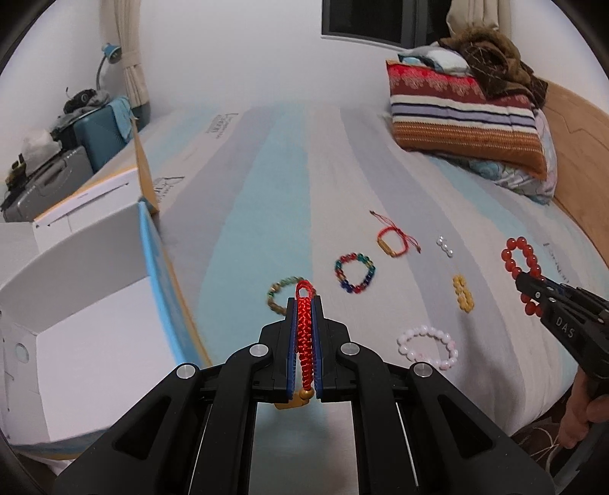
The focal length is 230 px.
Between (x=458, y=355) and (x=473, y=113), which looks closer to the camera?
(x=458, y=355)

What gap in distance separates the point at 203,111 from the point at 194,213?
2.879 feet

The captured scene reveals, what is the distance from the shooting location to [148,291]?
274 millimetres

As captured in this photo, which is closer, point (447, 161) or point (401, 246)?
point (401, 246)

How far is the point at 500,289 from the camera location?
29.3 centimetres

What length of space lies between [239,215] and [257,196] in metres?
0.07

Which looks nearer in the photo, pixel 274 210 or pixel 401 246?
pixel 401 246

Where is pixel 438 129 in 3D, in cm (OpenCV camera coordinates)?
(48.2, -42.9, 64.9)

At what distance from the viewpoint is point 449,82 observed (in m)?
0.58

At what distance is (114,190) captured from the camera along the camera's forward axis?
1.190ft

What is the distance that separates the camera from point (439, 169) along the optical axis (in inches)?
25.73

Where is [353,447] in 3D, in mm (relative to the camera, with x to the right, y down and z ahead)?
(49, 190, 162)

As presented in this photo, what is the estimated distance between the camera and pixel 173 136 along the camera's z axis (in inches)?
30.88

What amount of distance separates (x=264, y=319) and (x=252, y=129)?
2.576ft

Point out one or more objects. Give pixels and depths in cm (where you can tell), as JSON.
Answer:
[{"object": "open white-lined box", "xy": [75, 324]}, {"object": "striped bedsheet", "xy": [266, 190], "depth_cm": 47.9}, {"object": "red string bracelet", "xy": [394, 244]}, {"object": "wooden headboard", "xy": [578, 126]}, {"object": "pink bead bracelet", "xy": [426, 347]}, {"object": "striped pillow", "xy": [464, 118], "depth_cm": 59.0}]

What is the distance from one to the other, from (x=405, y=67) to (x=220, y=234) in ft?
3.01

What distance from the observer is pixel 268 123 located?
2.788ft

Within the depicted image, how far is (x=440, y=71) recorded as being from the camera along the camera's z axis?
0.58 meters
